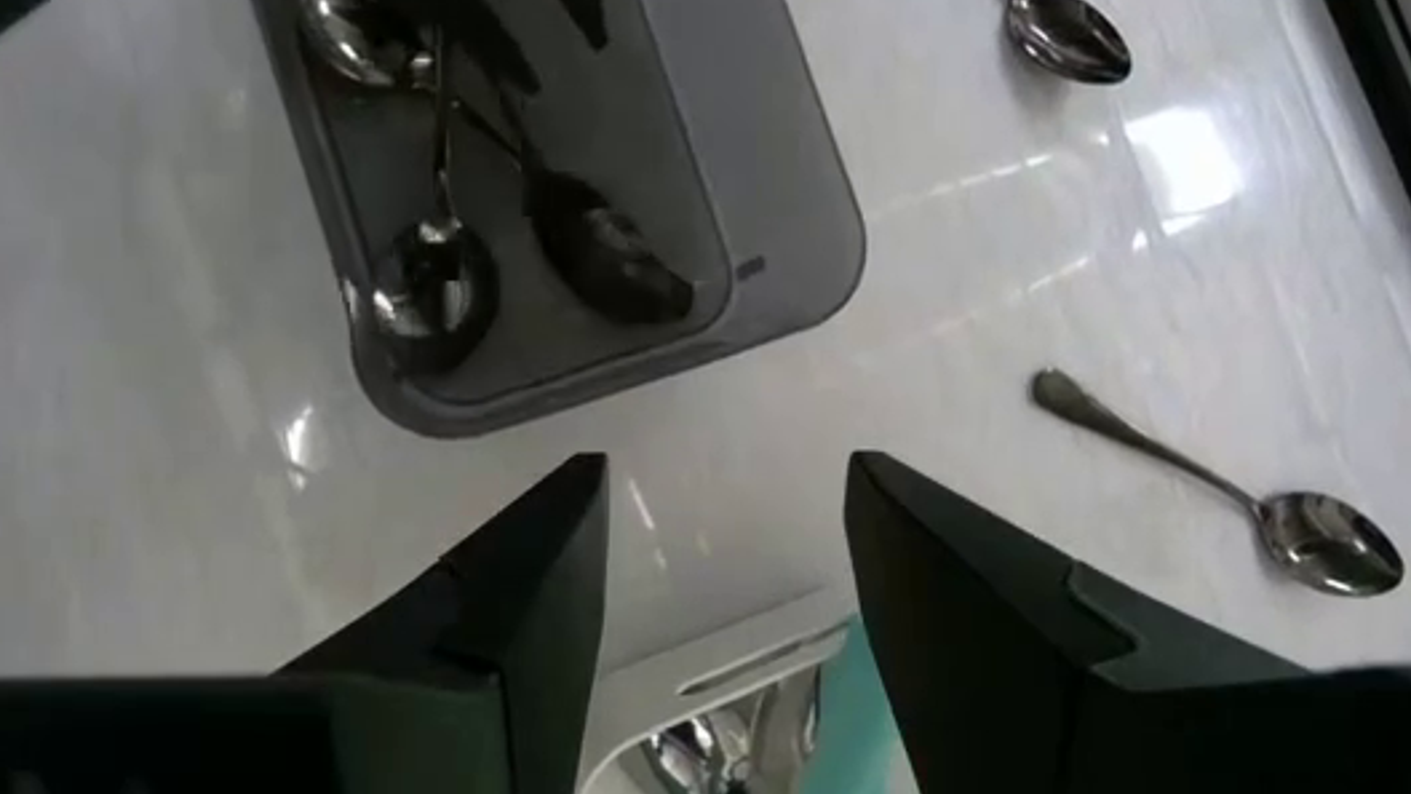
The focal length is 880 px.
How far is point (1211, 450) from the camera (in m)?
0.360
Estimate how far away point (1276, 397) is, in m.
0.371
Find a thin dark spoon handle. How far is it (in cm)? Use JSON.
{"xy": [1064, 399], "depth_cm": 34.3}
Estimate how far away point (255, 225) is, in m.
0.279
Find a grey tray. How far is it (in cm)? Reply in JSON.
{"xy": [680, 116], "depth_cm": 31.8}
